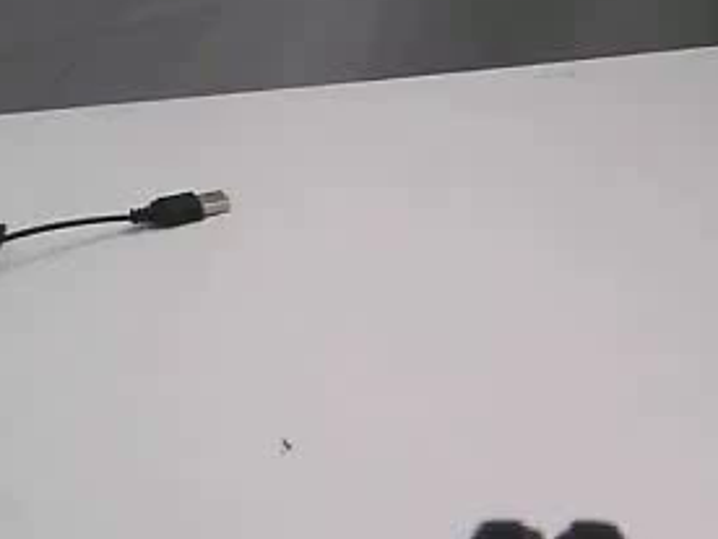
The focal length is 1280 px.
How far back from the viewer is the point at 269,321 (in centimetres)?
48.7

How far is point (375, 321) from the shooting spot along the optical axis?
48.0cm

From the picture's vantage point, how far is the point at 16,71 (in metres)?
0.990

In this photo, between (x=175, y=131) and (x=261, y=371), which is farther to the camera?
(x=175, y=131)

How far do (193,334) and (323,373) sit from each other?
0.059 meters

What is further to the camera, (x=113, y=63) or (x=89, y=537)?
(x=113, y=63)

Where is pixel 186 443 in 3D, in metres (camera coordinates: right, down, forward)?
(-0.056, 0.057, 0.428)

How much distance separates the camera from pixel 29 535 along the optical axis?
39.7cm

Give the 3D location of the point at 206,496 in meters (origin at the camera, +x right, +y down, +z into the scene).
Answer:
(-0.046, 0.070, 0.403)

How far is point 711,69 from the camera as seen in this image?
0.664m

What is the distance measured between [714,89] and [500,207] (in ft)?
0.535

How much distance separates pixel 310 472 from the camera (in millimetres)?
407

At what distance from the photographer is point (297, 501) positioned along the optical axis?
39.5cm

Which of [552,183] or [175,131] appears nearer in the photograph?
[552,183]

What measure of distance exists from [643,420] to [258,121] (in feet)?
1.010

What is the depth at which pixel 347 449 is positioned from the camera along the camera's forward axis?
41.5 cm

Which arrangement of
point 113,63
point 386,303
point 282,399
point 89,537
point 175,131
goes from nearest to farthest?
point 89,537
point 282,399
point 386,303
point 175,131
point 113,63

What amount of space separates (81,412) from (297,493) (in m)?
0.091

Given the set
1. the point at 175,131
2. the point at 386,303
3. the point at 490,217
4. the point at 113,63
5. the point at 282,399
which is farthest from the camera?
the point at 113,63

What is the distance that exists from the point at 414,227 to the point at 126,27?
52.9 centimetres

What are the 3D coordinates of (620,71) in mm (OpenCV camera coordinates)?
(138, -105, 671)

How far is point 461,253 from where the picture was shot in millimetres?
517

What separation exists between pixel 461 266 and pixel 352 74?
59.5cm
